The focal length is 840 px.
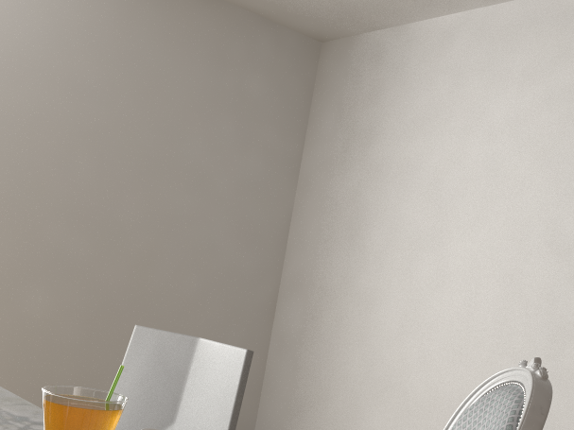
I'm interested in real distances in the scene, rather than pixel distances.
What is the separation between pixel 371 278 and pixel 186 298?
38.9 inches

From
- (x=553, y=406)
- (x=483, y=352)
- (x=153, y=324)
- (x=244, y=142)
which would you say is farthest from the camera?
(x=244, y=142)

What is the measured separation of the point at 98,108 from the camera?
413 cm

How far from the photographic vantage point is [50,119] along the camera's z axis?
3.99 m

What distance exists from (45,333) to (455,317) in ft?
6.27

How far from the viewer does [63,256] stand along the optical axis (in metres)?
4.04

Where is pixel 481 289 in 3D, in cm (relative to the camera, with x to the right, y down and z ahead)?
(85, 33, 362)

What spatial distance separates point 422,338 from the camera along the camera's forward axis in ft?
12.6

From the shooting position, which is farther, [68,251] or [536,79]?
[68,251]

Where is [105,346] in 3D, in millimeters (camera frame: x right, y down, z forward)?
(-896, 651, 4167)

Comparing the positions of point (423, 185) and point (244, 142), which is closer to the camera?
point (423, 185)

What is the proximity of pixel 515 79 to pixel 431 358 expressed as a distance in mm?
1305

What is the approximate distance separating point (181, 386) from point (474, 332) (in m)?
2.03

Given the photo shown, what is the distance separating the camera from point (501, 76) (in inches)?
149

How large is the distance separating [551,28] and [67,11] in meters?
2.21

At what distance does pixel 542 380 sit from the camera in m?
1.16

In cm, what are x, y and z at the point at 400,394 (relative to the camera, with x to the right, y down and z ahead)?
(53, 84, 387)

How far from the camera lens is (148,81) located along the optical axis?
429 centimetres

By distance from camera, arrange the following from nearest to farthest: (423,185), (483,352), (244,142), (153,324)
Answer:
(483,352) → (423,185) → (153,324) → (244,142)

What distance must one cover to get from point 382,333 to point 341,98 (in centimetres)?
138

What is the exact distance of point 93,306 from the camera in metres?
4.13

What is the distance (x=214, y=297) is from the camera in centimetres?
453

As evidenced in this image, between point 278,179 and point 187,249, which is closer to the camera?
point 187,249
